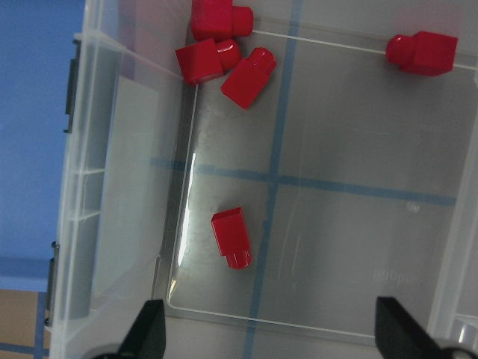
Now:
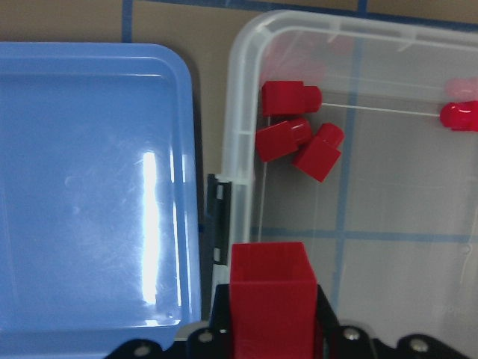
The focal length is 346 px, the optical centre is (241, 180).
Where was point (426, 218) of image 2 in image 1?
[369, 168]
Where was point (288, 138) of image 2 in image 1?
[212, 57]
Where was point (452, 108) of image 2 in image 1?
[399, 39]
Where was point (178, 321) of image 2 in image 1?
hidden
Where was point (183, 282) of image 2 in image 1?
hidden
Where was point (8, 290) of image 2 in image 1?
out of view
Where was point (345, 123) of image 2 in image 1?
[283, 54]
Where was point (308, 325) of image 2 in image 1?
on the gripper
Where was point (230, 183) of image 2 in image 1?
[80, 42]
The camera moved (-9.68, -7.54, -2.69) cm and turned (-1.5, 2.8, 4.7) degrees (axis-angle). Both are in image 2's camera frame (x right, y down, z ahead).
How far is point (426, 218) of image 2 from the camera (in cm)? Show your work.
Match in image 1: (369, 168)
Lens distortion: small
With the camera's turn undone = (369, 168) rotated by (1.5, -2.8, -4.7) degrees = (349, 150)
Parallax in x = 349 − 426 = -77 px
Pixels from centre = 349 − 241 = 108 px
Depth = (focal length × move right − pixels from centre × move ahead) ÷ parallax = (346 × (-9.68) − 108 × (-2.69)) ÷ (-77) = (-3349.28 − (-290.52)) ÷ (-77) = -3058.76 ÷ (-77) = 39.7 cm
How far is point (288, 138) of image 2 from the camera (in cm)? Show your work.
Match in image 1: (212, 57)
Lens distortion: small
With the camera's turn undone = (212, 57) rotated by (1.5, -2.8, -4.7) degrees = (184, 49)
Parallax in x = 184 − 288 = -104 px
Pixels from centre = 184 − 241 = -57 px
Depth = (focal length × move right − pixels from centre × move ahead) ÷ parallax = (346 × (-9.68) − (-57) × (-2.69)) ÷ (-104) = (-3349.28 − 153.33) ÷ (-104) = -3502.61 ÷ (-104) = 33.7 cm
